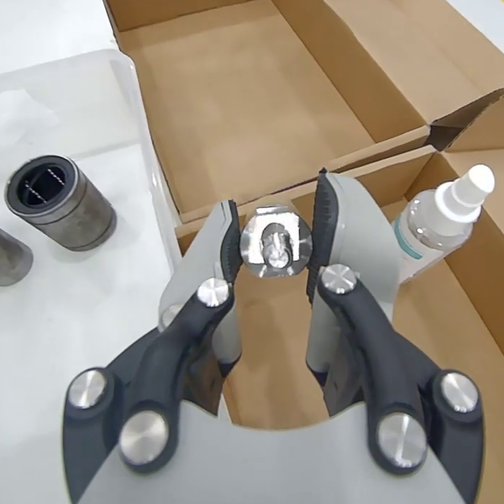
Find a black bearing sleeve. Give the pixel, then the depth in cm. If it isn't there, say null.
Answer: (59, 201), 23.1 centimetres
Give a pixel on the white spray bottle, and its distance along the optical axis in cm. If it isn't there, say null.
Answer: (438, 224), 19.5 centimetres
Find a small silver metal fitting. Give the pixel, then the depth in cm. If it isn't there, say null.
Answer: (272, 253), 11.1 centimetres
